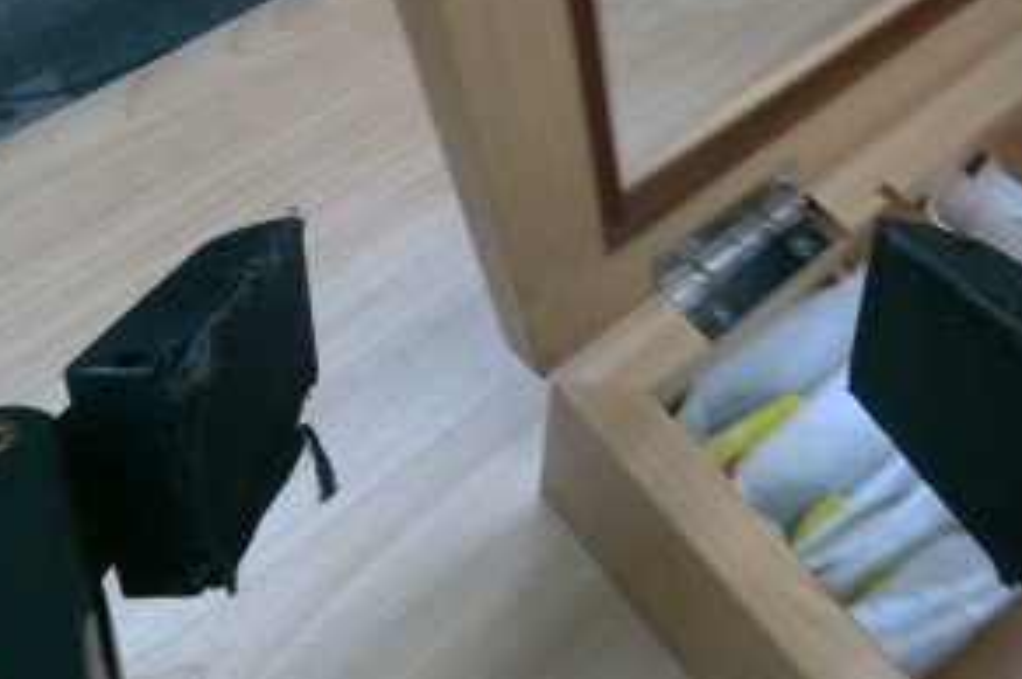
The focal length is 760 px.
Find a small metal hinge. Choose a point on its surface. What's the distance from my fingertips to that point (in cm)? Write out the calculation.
Where the fingertips would meet: at (599, 297), depth ≈ 11.2 cm
Small metal hinge: at (729, 264), depth ≈ 14.5 cm
Forward = object depth - fingertip depth = 14.5 - 11.2 = 3.3 cm
Right of the fingertips ≈ 2.8 cm
Down from the fingertips ≈ -0.6 cm
Total distance = √(forward² + right² + down²) = √(3.3² + 2.8² + (-0.6)²) = 4.4 cm
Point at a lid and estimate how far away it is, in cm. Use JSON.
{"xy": [631, 71], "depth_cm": 26.9}
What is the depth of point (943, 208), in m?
0.19
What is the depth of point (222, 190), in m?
0.24
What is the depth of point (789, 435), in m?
0.15
